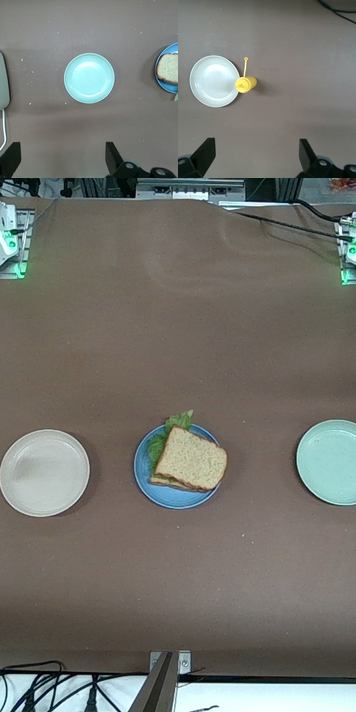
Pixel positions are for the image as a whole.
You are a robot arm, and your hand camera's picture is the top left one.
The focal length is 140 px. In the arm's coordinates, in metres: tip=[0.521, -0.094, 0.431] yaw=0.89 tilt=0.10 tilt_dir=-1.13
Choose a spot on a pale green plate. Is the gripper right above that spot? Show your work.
Pale green plate: pixel (89, 78)
Spot straight below the gripper: (74, 86)
Offset right in the picture ≈ 0.058 m
Offset up in the picture ≈ 0.035 m
Picture right, in the arm's axes = (cos(yaw), sin(yaw)) = (cos(0.89), sin(0.89)) = (0.629, 0.777)
Picture up, in the arm's axes = (-sin(yaw), cos(yaw)) = (-0.777, 0.629)
Move = offset right × picture right + offset up × picture up = 0.058 × (0.629, 0.777) + 0.035 × (-0.777, 0.629) = (0.009, 0.067) m
Goal = tip + move = (0.521, -0.094) + (0.009, 0.067) = (0.530, -0.027) m
Distance to move = √(0.009² + 0.067²) = 0.068 m
Lined up (within 0.02 m)? 0.068 ≥ 0.02, so no
